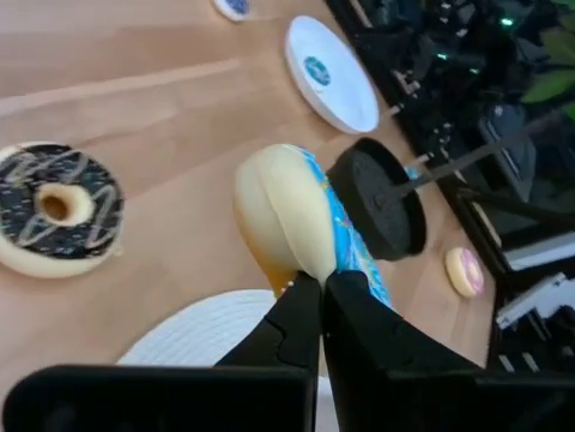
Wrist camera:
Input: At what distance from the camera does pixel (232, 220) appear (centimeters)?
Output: 34.3 cm
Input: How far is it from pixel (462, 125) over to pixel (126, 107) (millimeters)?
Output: 614 mm
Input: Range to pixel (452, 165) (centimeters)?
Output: 33.6 cm
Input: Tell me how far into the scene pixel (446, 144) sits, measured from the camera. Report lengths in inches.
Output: 30.5 in
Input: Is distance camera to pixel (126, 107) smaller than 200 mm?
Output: no
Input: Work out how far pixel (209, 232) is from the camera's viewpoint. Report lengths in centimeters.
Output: 31.7 cm
